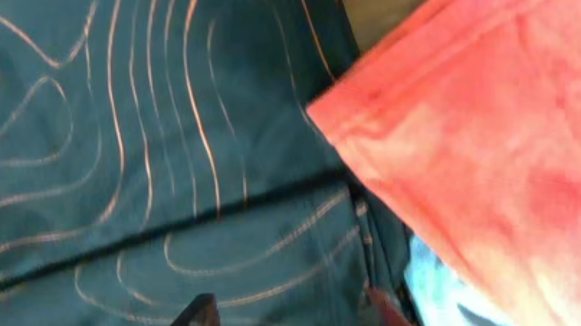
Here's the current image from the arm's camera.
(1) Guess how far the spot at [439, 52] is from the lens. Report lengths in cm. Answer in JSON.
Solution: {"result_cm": 19.3}
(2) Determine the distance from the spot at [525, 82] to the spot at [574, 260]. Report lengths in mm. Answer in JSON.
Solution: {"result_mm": 78}
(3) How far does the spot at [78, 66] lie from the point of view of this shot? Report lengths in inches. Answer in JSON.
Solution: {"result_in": 8.0}
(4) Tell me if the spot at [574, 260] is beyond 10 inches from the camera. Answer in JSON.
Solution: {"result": false}
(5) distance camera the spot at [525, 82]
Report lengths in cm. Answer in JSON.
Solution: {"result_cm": 18.9}
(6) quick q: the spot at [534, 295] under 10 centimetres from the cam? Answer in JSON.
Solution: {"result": false}
